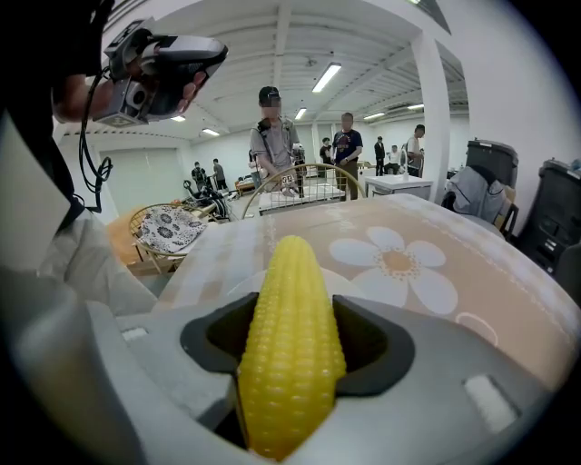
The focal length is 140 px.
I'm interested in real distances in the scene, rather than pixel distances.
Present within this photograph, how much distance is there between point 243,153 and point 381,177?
17.688 feet

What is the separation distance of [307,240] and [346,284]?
11.0 cm

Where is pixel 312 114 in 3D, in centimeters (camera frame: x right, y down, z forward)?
(70.4, -440.1, 441.1)

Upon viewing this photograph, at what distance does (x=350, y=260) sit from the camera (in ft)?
0.571

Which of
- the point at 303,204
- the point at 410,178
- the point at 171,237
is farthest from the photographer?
the point at 410,178

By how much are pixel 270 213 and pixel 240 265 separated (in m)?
0.860

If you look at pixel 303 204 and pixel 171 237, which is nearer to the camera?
pixel 171 237

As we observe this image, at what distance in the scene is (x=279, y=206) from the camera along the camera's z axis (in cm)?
103.8

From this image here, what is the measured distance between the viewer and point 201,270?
7.41 inches

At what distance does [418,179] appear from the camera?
1.201 m

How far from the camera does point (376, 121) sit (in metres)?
4.341

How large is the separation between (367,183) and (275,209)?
115.4cm

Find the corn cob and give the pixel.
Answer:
[291,345]

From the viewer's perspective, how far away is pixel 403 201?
1.062ft

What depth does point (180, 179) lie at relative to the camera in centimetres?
446.5

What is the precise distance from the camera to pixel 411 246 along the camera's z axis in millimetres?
172

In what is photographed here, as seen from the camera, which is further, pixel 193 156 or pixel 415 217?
pixel 193 156

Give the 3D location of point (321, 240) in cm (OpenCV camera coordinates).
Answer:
(4.5, 2.1, 22.3)
